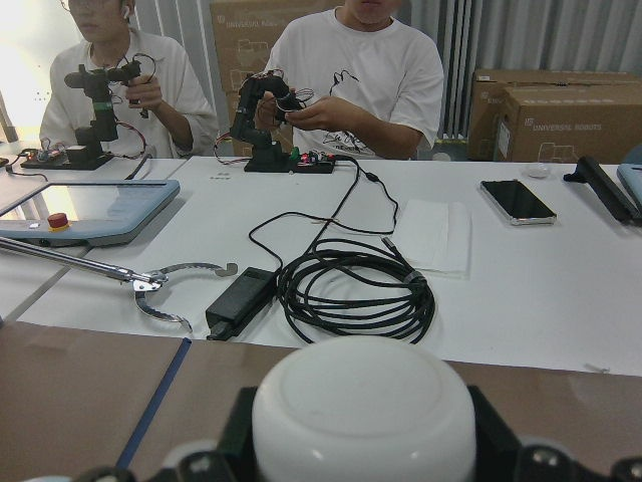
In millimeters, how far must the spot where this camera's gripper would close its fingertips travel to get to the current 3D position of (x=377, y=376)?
39

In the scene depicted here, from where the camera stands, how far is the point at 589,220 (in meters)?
0.79

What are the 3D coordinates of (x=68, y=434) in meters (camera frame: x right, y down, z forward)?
(-0.210, 0.159, 0.383)

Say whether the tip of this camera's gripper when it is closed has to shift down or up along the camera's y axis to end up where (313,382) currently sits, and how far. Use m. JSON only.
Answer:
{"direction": "up", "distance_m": 0.020}

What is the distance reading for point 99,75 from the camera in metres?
1.06

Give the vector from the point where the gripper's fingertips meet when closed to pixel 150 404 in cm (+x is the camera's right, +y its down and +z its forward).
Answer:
(-16.2, 8.5, 24.6)

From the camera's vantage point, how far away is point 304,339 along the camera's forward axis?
568mm

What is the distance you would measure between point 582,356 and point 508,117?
2.26m

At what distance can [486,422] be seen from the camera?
12.8cm

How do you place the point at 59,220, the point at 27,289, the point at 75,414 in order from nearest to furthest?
the point at 75,414 → the point at 27,289 → the point at 59,220

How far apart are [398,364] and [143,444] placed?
1.045ft

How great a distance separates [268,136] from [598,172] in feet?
2.18

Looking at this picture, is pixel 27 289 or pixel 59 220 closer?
pixel 27 289

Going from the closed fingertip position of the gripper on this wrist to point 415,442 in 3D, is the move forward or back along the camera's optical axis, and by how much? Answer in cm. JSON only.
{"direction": "back", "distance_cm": 5.5}

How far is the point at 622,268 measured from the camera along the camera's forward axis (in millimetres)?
672

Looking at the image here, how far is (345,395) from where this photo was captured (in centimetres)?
11.9

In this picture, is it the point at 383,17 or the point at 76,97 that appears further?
the point at 76,97

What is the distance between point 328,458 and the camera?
0.337 ft

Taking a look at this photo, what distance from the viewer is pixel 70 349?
0.47 meters

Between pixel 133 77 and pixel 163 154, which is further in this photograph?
pixel 163 154

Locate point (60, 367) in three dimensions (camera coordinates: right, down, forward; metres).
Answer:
(-0.252, 0.121, 0.447)

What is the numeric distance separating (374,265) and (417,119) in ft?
2.41

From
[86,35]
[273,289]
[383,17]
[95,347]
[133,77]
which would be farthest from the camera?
[86,35]

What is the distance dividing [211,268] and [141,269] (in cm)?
11.3

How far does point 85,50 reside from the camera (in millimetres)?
1403

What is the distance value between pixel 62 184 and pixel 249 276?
54.9cm

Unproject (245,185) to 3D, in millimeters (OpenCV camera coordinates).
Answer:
(-164, -117, 983)
